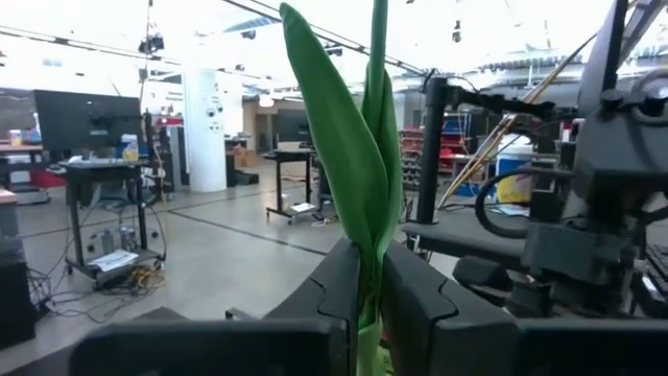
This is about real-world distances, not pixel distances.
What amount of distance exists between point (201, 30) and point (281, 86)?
1.534 m

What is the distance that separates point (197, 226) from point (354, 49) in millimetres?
3665

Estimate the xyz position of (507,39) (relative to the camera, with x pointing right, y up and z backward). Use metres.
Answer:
(2.489, 2.210, -4.883)

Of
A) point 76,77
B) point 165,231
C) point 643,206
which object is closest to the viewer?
point 643,206

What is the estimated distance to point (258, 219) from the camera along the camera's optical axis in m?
4.560

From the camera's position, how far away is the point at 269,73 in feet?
19.145

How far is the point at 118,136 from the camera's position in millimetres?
2628

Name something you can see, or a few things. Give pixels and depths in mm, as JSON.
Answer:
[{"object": "long leaf", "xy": [344, 157], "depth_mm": 93}]

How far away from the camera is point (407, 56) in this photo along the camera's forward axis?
17.341ft

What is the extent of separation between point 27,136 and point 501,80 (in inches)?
257.39

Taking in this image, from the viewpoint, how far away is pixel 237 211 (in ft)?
16.212

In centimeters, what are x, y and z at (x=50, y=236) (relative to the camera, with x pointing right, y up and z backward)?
(-300.0, -47.7, -350.5)

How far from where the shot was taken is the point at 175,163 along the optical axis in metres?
5.781

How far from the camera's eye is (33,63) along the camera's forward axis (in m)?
4.409

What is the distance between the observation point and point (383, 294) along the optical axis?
87 millimetres

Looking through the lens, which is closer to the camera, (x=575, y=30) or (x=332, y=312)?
(x=332, y=312)

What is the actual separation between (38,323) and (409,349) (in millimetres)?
2939

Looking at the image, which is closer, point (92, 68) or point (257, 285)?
point (257, 285)
